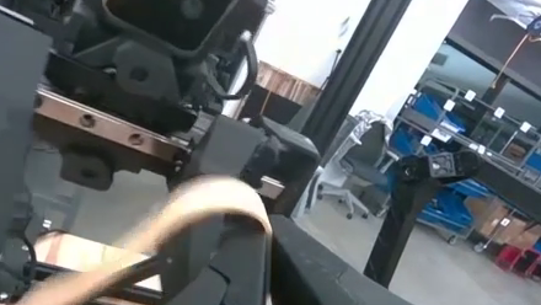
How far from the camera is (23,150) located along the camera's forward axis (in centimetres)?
10.8

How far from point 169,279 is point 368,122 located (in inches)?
160.43

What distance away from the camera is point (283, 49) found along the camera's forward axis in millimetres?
4727

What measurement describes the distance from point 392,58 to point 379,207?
61.75 inches

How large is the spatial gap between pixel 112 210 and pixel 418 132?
10.986 ft

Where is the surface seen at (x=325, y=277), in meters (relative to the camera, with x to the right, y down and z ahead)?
(0.009, 0.022, 0.070)

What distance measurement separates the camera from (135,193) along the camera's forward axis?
8.954ft

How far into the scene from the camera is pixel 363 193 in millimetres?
4492

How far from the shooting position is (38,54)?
0.388 feet

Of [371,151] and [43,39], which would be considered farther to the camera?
[371,151]

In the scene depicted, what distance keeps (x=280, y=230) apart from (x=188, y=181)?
67 mm

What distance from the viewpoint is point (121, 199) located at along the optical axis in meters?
2.555

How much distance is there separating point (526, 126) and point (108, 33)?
5.499m

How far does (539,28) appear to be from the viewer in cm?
441.2

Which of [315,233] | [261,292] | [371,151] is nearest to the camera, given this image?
[261,292]

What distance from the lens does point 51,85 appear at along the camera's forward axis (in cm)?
14.6

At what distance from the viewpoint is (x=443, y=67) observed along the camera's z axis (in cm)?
470.3

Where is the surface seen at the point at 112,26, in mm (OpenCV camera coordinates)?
(-61, -48, 148)

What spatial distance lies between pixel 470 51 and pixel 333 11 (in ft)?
5.155

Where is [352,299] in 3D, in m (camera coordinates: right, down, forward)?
(0.013, 0.023, 0.063)

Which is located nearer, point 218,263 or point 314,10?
point 218,263

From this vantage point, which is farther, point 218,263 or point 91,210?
point 91,210

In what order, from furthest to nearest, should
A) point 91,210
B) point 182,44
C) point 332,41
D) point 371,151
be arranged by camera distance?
point 332,41 > point 371,151 > point 91,210 > point 182,44
